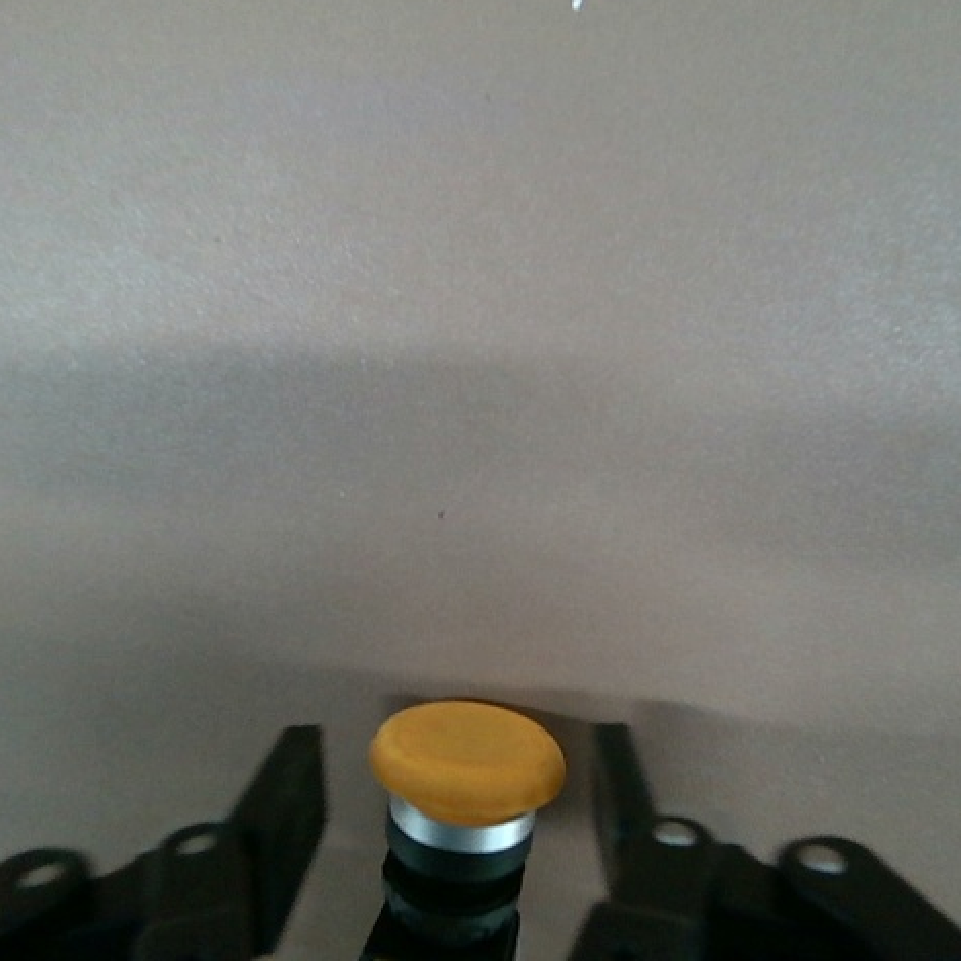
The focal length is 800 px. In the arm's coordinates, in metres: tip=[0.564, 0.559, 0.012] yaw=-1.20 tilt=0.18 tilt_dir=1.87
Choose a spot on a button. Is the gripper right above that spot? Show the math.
Button: pixel (464, 779)
Going straight down, the gripper lands at: (456, 761)
Offset right in the picture ~ 0.007 m
Offset up in the picture ~ 0.008 m (as if seen from straight overhead; perspective puts the point's pixel below the landing spot)
Picture right, in the arm's axes = (cos(yaw), sin(yaw)) = (cos(-1.20), sin(-1.20)) = (0.362, -0.932)
Picture up, in the arm's axes = (-sin(yaw), cos(yaw)) = (0.932, 0.362)
Move = offset right * picture right + offset up * picture up = 0.007 * (0.362, -0.932) + 0.008 * (0.932, 0.362) = (0.010, -0.004) m
New position = tip + move = (0.564, 0.559) + (0.010, -0.004) = (0.574, 0.555) m
Distance to move = sqrt(0.010**2 + (-0.004)**2) = 0.011 m
Lined up (within 0.02 m)? 0.011 < 0.02, so yes
